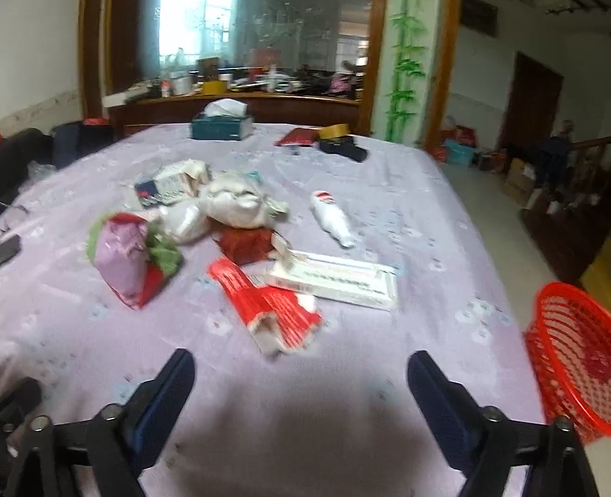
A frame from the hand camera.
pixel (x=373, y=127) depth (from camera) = 1075 mm.
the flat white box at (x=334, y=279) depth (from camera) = 266 mm.
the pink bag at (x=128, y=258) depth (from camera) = 191 mm.
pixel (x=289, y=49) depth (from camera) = 1136 mm.
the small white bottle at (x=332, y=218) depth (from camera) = 332 mm.
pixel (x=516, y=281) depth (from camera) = 1590 mm.
